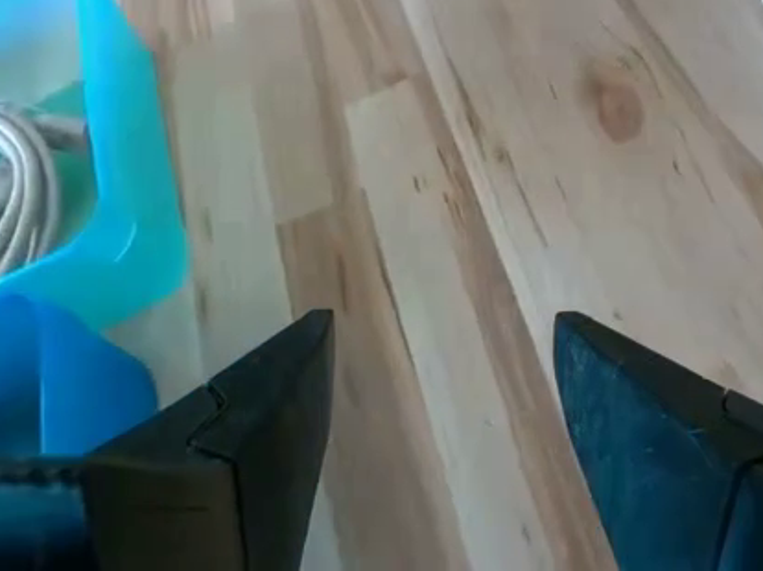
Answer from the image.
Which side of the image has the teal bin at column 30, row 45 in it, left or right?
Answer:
left
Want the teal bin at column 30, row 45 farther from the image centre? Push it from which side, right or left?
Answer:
right
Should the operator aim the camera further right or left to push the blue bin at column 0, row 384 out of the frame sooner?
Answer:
right
